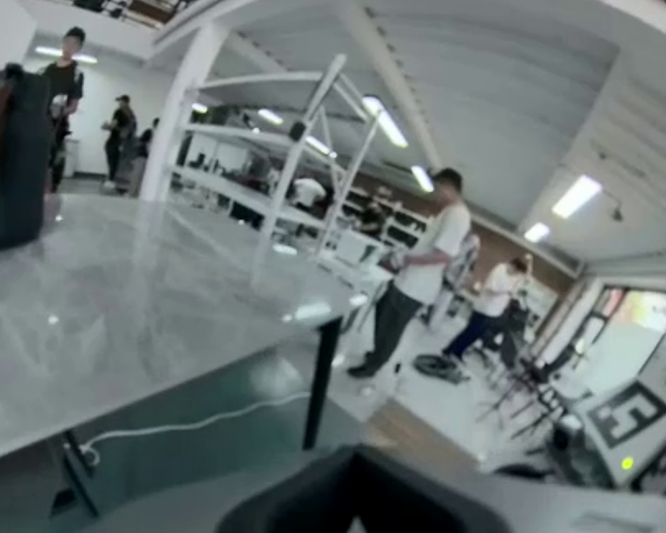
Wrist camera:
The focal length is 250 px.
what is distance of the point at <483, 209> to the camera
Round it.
535 cm
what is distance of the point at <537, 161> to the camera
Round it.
255 cm
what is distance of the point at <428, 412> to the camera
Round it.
185 cm
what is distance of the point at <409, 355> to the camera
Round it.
280 cm
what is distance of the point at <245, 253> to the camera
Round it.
53 cm
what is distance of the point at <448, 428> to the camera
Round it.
171 cm
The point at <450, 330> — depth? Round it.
442 cm
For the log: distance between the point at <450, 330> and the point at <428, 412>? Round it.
295 cm
